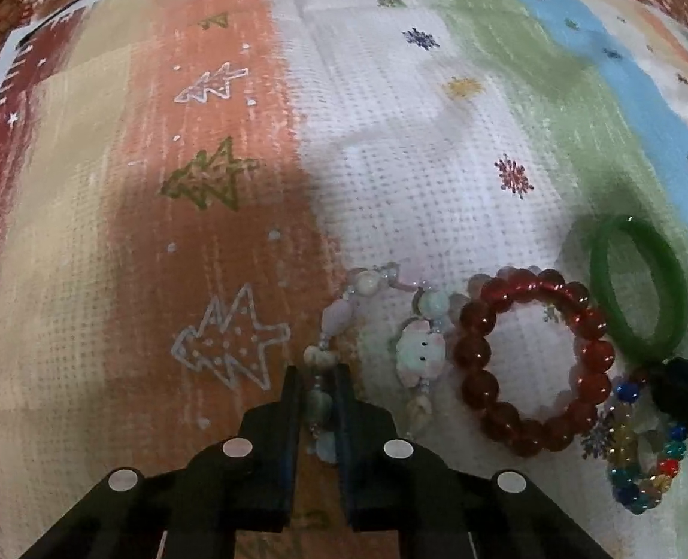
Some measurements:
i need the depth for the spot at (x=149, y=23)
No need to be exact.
Looks like 8 in.
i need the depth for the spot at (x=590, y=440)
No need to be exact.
Looks like 4 in.
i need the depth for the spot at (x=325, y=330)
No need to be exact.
Looks like 5 in.
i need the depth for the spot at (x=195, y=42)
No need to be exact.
Looks like 7 in.
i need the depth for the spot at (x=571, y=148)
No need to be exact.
Looks like 6 in.
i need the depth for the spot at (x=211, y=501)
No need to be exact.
Looks like 2 in.
